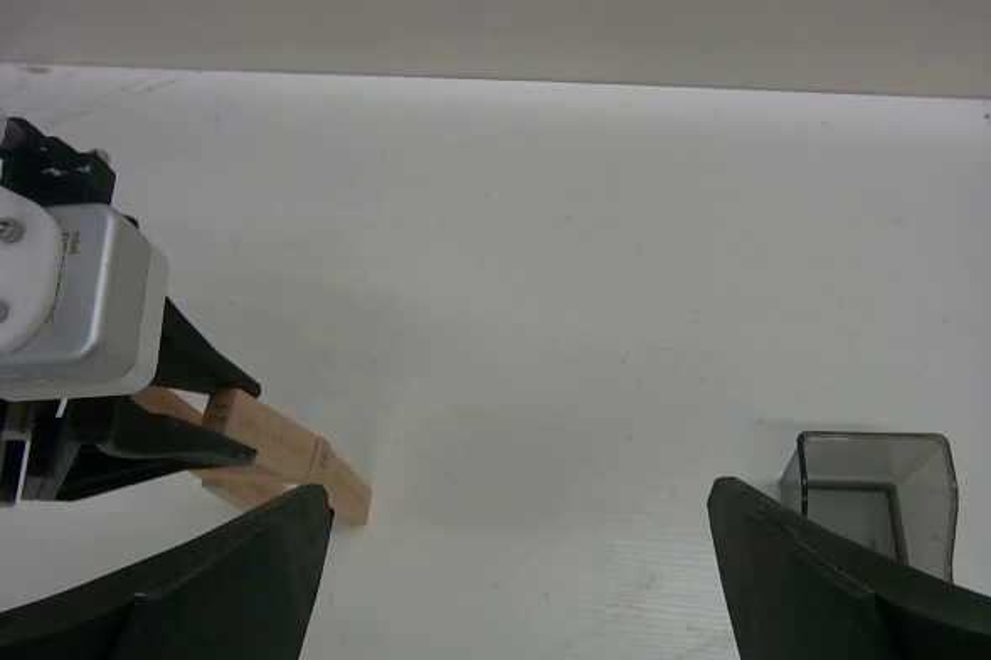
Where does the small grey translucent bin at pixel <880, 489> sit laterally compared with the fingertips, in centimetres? The sideways correction needed to align the end effector with the small grey translucent bin at pixel <880, 489> is 21.7 centimetres right.
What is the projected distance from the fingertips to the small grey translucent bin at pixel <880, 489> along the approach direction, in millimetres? Ignoring sideways offset, the small grey translucent bin at pixel <880, 489> is ahead of the fingertips along the approach axis by 144 millimetres.
